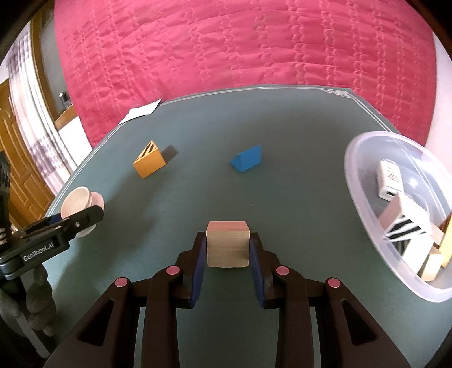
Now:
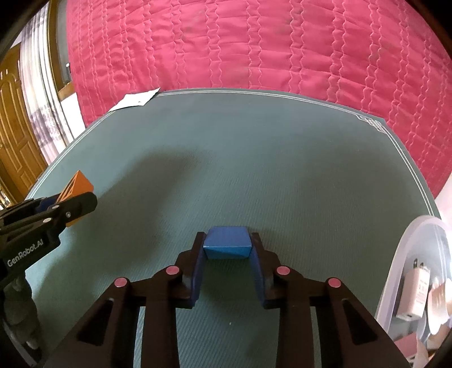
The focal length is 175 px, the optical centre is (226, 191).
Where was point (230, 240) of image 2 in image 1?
[238, 154]
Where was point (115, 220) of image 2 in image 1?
[156, 176]
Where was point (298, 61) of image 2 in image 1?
[269, 57]
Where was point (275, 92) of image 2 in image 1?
[255, 86]
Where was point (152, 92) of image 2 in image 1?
[155, 103]
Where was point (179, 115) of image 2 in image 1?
[185, 114]
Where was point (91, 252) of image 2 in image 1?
[139, 200]
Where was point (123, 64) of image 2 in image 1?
[123, 83]
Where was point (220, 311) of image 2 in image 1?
[241, 199]
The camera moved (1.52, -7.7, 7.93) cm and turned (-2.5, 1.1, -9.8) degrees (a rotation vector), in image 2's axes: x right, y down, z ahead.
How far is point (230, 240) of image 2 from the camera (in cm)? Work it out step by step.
Match in image 1: (238, 154)
Lens distortion: small
With the camera's turn undone = (238, 154) rotated by (2.5, -1.1, 9.8) degrees = (242, 148)
Parallax in y = 148 - 240 = -92 px
Pixels from centre = 148 - 191 = -43 px
Depth = (focal length * move down - pixels from centre * move ahead) / parallax = (175 * (-7.7) - (-43) * 7.93) / (-92) = (-1347.5 - (-340.99)) / (-92) = -1006.51 / (-92) = 10.9 cm
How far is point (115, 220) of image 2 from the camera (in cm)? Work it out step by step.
Match in image 1: (156, 176)
Lens distortion: too large to triangulate
Depth by eye ~ 14.8 cm
